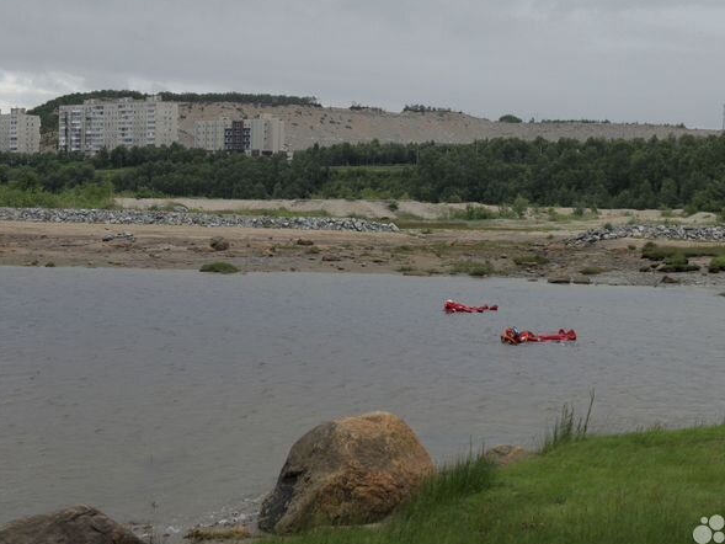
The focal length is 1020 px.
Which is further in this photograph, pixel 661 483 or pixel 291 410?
pixel 291 410

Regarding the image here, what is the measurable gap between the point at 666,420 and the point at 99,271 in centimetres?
3382

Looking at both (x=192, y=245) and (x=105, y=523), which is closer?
(x=105, y=523)

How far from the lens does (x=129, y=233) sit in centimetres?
6294

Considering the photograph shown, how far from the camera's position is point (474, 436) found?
15166 mm

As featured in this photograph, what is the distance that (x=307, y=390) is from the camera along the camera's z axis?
1885cm

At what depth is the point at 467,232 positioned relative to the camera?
77.8m

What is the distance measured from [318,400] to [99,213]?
6534cm

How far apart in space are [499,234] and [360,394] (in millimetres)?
57411

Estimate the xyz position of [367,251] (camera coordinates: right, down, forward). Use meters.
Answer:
(0.28, -1.16, 57.84)

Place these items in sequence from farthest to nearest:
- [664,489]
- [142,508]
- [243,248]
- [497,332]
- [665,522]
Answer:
[243,248] > [497,332] > [142,508] > [664,489] > [665,522]

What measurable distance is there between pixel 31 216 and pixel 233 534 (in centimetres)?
7259

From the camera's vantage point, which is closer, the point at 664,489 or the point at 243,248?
the point at 664,489

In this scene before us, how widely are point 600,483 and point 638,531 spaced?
2.17 metres

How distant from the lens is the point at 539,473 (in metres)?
10.6

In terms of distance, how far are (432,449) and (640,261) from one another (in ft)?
136

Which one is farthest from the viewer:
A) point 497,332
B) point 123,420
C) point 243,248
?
point 243,248

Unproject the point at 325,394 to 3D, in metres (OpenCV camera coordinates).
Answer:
(-0.67, 2.22, 18.45)

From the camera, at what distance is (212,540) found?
10.0 meters

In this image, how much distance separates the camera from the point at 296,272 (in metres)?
47.8

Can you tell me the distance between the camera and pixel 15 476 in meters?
12.7

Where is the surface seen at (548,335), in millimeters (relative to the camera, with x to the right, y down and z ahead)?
(5005, 1707, 27285)

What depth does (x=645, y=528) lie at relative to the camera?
25.5ft
